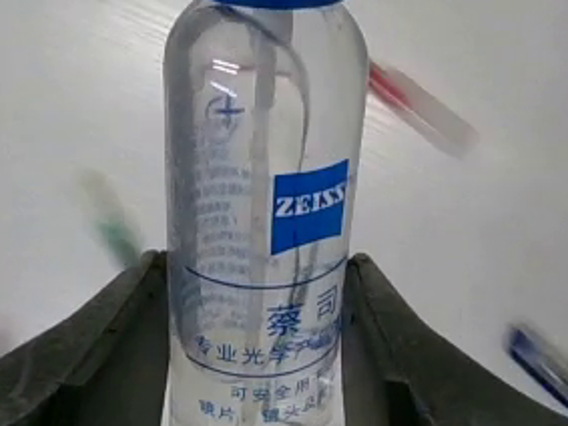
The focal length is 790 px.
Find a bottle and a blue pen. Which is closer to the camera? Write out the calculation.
Bottle: at (265, 55), depth ≈ 10.8 cm
Blue pen: at (530, 350), depth ≈ 32.6 cm
Compare the depths: 10.8 < 32.6
Answer: bottle
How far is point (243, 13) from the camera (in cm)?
10.8
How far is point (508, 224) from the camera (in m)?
0.329
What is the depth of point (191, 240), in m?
0.122
